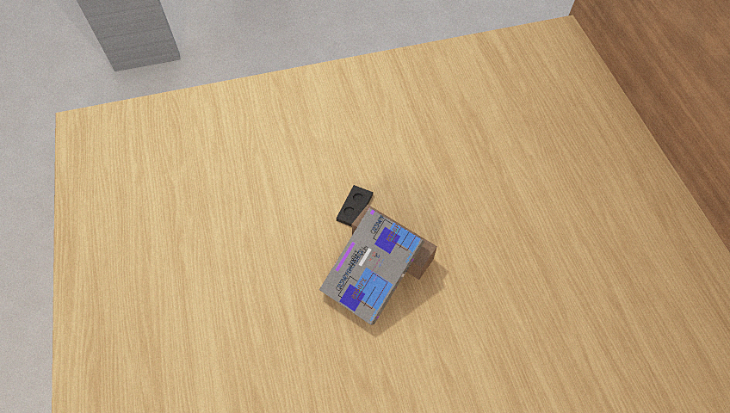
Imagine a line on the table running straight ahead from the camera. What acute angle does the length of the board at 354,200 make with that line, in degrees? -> 23
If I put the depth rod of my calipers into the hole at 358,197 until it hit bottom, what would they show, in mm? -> 5
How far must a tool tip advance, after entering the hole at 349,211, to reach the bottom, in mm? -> 4
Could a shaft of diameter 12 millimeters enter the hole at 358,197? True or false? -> True
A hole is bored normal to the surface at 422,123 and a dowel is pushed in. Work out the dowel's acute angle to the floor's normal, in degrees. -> 0
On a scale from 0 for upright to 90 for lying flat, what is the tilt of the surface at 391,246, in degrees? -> 65
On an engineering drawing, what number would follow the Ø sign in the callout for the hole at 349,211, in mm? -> 17
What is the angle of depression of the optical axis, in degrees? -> 60
